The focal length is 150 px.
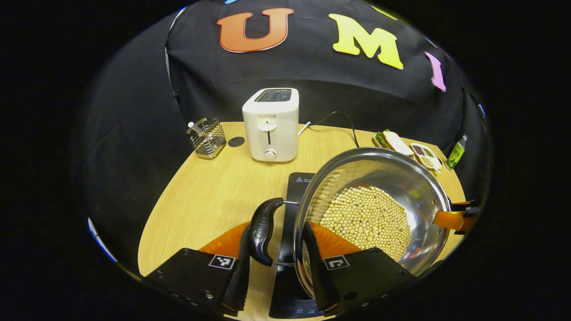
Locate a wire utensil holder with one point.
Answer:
[207,138]

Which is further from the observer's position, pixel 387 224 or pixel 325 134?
pixel 325 134

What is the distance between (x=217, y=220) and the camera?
22.3 centimetres

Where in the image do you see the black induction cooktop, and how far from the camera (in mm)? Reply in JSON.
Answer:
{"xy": [297, 183], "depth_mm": 248}

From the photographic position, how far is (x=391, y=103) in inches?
17.88

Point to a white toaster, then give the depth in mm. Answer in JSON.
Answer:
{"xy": [271, 124], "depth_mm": 269}

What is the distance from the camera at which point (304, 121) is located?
571 millimetres

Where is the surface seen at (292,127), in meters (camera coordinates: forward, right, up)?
(0.287, 0.018, 0.082)

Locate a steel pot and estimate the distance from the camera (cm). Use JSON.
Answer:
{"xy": [403, 178], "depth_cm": 18.7}

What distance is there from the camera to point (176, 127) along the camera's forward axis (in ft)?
1.69

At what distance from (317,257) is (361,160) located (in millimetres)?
165

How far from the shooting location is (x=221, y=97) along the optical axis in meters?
0.51

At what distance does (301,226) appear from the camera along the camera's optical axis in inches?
4.62

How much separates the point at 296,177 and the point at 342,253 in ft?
0.63

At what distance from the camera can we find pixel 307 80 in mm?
448

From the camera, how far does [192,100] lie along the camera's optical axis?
506 mm

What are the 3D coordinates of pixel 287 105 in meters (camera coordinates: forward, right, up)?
(0.253, 0.006, 0.123)

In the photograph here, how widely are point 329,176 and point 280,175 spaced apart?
15.6 cm

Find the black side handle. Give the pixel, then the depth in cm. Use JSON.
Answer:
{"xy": [264, 229], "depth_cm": 11.1}

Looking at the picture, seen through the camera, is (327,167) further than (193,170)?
No

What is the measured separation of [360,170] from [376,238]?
123mm

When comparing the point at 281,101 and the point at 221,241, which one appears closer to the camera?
the point at 221,241
